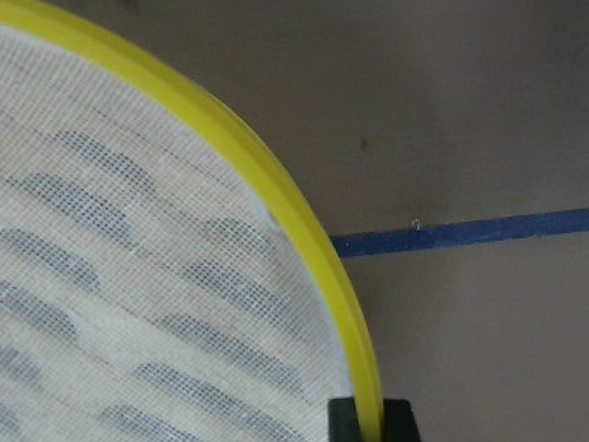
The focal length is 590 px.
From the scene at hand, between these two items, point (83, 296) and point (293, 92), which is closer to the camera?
point (83, 296)

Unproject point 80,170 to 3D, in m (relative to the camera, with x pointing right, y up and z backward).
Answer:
(-0.068, 0.016, -0.194)

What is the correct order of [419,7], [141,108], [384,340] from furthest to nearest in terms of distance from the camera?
[384,340] → [419,7] → [141,108]

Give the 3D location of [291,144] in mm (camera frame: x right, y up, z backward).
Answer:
(-1, 31, -242)

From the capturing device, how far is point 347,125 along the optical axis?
24.1cm

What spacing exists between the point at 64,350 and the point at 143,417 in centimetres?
3.7

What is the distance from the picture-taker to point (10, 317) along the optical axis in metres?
0.216

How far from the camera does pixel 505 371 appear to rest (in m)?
0.265

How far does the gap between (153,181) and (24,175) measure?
0.043m

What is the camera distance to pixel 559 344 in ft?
0.862

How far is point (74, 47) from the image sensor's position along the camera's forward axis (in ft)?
0.486

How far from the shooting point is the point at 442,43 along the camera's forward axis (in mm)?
235

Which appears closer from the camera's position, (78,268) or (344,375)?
(344,375)

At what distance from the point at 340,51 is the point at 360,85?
0.62 inches

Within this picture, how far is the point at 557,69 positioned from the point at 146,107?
166 mm

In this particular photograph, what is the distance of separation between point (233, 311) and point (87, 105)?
0.081 meters

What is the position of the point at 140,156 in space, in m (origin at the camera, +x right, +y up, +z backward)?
(-0.048, 0.020, -0.188)

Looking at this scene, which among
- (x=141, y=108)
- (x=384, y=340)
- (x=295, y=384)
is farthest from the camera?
(x=384, y=340)

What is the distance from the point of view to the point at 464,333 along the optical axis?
0.260 meters

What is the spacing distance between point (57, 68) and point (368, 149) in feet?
0.397

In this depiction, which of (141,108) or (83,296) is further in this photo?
(83,296)

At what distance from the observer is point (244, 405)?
21.0 cm

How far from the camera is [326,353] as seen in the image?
0.633 feet
